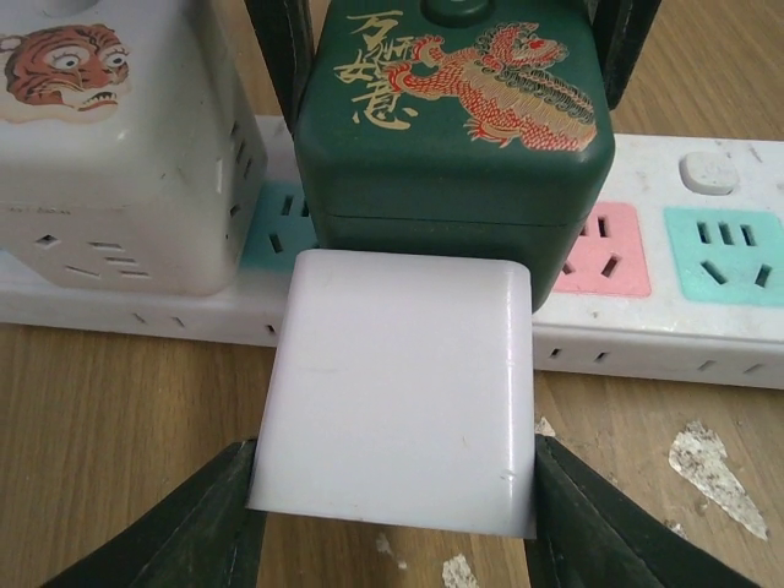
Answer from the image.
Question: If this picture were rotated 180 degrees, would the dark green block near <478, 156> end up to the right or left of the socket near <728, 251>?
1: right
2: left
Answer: 1

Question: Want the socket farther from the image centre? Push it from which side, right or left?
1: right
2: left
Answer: 2

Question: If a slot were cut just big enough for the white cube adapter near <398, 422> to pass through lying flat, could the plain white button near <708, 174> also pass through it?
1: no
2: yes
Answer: 2

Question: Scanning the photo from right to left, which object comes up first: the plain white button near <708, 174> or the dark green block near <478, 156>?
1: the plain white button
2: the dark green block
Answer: 1

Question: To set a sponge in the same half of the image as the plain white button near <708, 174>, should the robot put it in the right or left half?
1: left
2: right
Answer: 2

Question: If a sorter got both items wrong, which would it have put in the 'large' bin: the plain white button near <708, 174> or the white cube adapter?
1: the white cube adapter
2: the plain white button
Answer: 2

